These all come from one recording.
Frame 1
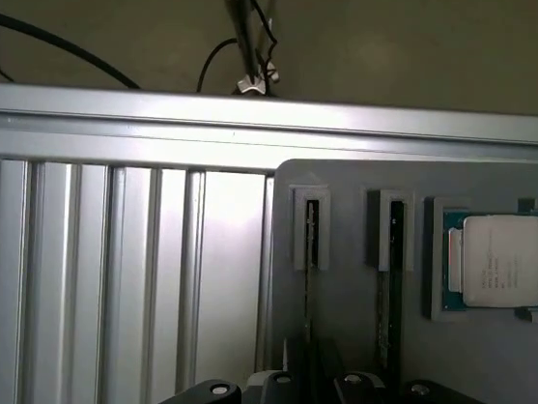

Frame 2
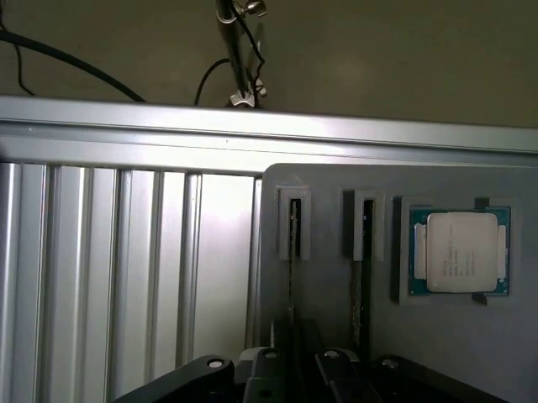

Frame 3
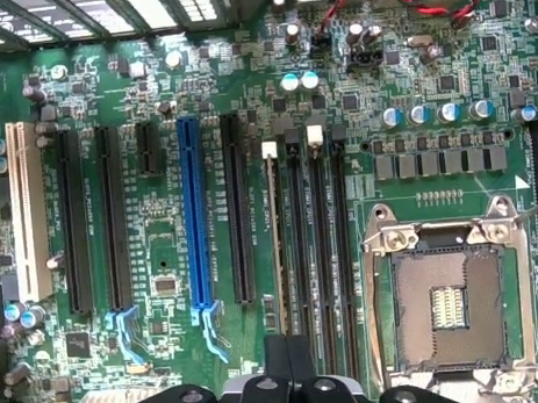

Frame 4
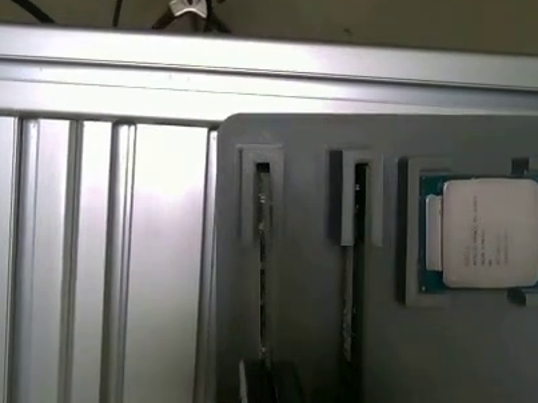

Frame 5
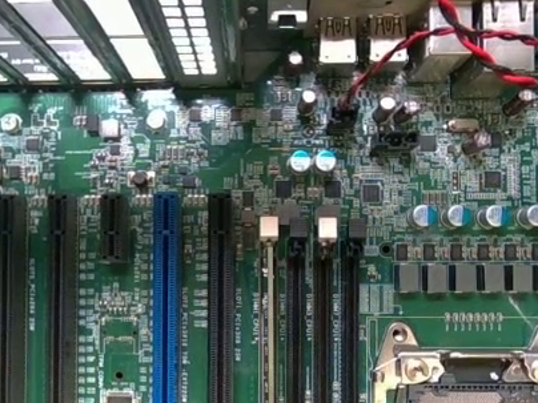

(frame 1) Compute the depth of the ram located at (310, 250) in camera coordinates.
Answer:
16.4 cm
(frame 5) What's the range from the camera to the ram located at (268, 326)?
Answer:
19.5 cm
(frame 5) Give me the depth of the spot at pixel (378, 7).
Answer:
19.0 cm
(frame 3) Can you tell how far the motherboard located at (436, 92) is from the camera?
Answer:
21.7 cm
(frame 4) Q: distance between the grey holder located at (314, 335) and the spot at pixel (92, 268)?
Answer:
9.6 cm
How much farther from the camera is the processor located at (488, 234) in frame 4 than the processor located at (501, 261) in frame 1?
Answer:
4.0 cm
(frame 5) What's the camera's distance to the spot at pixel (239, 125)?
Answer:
20.9 cm
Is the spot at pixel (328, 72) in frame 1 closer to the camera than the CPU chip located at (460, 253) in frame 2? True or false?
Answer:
false
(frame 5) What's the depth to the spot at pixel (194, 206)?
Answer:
20.4 cm
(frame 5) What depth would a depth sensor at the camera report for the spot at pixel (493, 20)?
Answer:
18.4 cm
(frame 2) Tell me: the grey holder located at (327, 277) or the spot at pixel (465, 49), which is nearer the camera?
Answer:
the grey holder located at (327, 277)
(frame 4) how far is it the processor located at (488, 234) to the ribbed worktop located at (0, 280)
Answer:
19.6 cm
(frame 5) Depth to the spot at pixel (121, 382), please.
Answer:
19.4 cm
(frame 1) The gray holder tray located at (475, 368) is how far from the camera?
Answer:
18.1 cm
